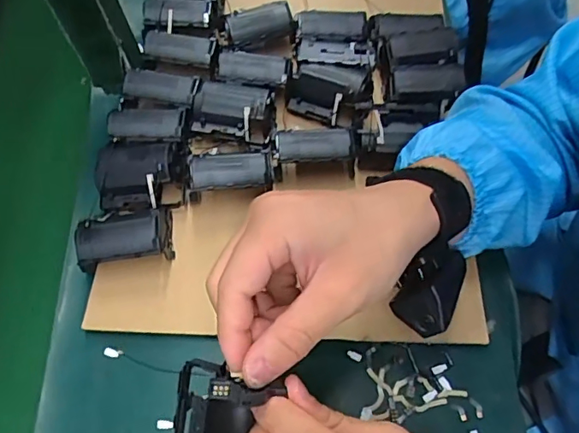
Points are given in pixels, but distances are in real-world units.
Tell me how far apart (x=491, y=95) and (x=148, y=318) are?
31.7 centimetres

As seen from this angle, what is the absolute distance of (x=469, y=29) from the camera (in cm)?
75.2

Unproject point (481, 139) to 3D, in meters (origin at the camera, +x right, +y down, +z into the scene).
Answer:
(0.126, -0.051, 0.335)

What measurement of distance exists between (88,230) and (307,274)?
0.656 ft

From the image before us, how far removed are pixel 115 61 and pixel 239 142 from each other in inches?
5.31

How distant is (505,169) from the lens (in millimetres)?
332

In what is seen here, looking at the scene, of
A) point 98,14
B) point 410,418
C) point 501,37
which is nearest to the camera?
point 410,418

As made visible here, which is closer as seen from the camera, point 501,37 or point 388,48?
point 388,48

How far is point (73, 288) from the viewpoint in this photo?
0.40 metres

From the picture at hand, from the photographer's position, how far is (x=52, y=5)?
1.330 feet

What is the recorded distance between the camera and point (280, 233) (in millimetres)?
252

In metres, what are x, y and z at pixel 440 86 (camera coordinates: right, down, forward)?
(0.127, -0.109, 0.427)

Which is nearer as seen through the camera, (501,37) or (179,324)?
(179,324)

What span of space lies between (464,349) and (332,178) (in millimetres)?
178

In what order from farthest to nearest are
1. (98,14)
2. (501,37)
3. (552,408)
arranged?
(501,37) > (552,408) > (98,14)

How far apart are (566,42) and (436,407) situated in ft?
0.99

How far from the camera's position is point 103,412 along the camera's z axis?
1.199 feet

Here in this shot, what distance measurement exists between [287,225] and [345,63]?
240mm

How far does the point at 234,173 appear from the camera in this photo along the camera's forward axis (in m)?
0.40

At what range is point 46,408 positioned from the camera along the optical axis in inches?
14.36

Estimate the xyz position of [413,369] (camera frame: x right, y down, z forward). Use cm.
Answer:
(9.0, 11.1, 37.0)

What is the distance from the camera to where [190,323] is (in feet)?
1.26

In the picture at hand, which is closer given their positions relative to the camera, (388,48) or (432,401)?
(432,401)
